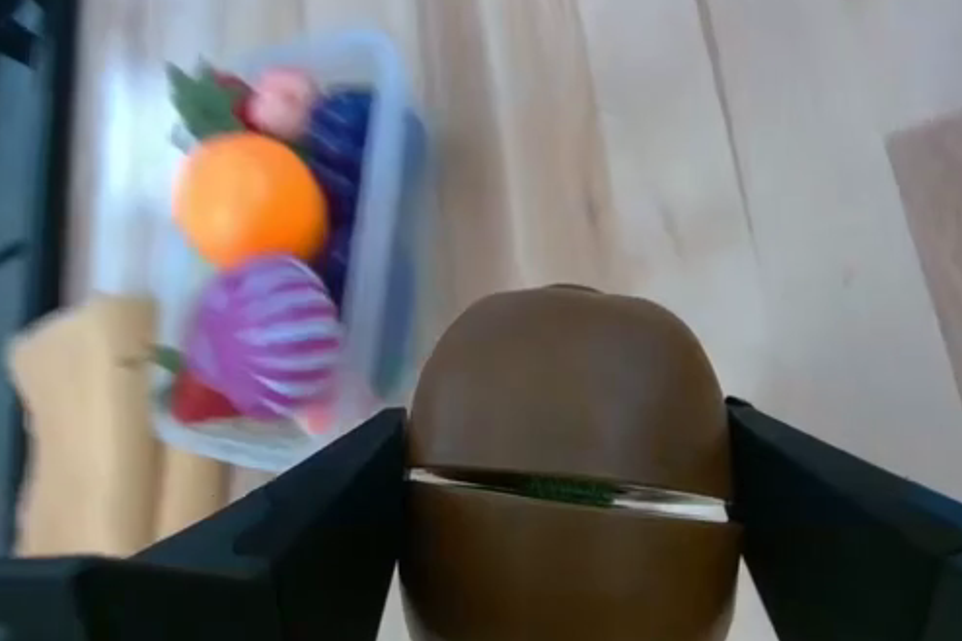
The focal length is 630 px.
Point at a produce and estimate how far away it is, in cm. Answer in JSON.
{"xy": [250, 203], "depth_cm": 22.2}
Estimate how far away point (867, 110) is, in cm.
19.4
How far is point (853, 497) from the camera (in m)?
0.07
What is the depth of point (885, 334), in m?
0.18
